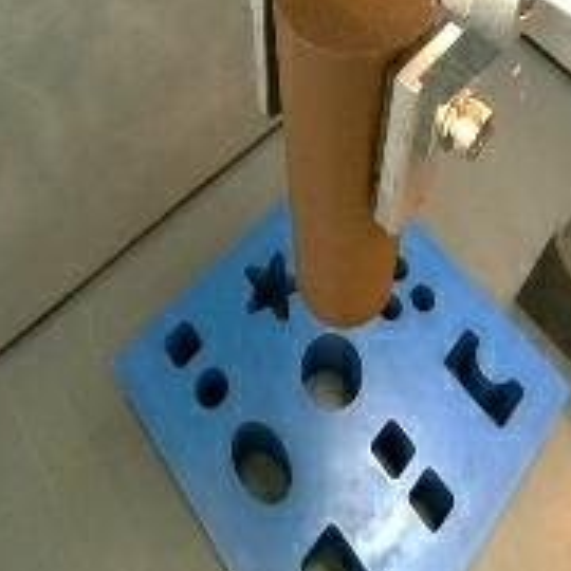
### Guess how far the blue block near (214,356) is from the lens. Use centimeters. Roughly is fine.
It's 35 cm away.

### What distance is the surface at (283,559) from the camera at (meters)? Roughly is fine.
It's roughly 0.30 m from the lens.

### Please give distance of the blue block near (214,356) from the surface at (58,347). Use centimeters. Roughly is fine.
The distance is about 14 cm.

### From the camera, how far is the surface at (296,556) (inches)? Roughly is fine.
Depth: 12 in.

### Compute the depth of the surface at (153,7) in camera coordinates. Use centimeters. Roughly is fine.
Depth: 42 cm.

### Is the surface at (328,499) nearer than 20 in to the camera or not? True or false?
true

